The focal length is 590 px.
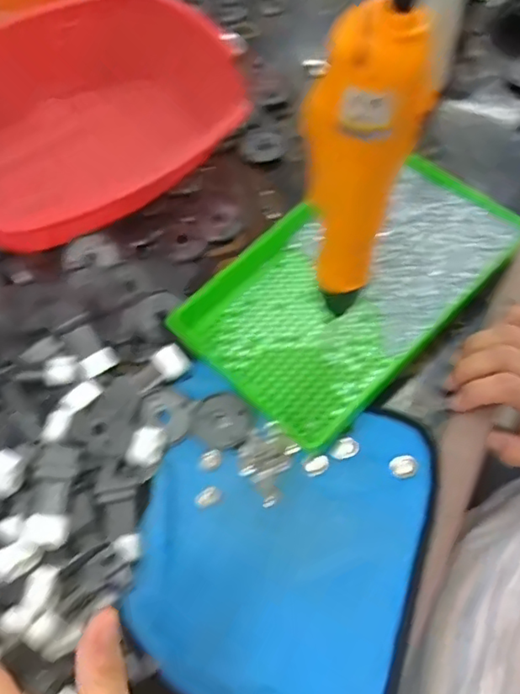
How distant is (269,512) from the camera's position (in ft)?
1.33

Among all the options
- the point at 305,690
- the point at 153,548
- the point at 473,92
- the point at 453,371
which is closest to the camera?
the point at 305,690

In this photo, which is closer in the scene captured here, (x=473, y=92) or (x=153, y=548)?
(x=153, y=548)

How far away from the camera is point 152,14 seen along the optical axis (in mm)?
493

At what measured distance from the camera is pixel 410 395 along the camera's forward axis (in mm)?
442

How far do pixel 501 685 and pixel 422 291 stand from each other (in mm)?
260

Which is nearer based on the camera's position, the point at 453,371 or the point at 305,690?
the point at 305,690

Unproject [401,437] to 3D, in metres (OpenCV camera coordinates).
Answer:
(0.099, 0.063, 0.416)

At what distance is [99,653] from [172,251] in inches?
13.04

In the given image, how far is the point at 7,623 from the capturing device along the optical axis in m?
0.34

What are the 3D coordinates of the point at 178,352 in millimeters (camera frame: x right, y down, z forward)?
(-61, 4, 444)

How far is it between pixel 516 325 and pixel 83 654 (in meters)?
0.34

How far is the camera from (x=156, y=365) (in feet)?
1.43

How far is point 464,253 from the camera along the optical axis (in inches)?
17.89

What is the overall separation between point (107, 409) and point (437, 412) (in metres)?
0.24

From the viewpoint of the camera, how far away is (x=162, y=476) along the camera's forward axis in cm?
41.3

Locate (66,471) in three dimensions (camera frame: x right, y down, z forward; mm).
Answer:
(-130, 84, 396)

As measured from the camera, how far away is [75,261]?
472mm

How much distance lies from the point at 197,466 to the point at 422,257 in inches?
9.20

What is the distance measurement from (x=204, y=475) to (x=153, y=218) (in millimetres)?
244

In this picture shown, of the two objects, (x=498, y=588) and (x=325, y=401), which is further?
(x=325, y=401)

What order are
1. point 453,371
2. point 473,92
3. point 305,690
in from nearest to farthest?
point 305,690
point 453,371
point 473,92

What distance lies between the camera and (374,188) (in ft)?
0.88
